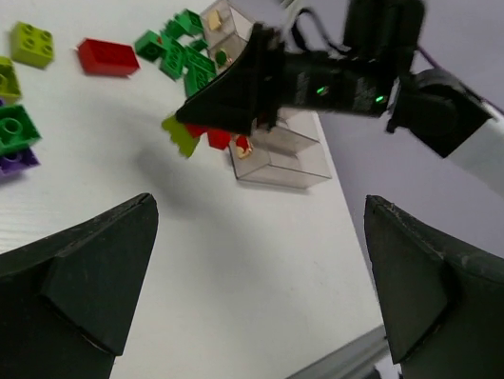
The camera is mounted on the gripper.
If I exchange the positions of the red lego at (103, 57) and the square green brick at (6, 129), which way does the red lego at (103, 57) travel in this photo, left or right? left
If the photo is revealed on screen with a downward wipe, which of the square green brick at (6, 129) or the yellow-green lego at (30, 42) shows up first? the yellow-green lego
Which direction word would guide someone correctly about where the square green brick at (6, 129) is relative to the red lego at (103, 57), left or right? left
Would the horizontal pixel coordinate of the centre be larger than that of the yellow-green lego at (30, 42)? yes
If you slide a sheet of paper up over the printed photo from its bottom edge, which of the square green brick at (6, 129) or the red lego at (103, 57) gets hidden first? the square green brick
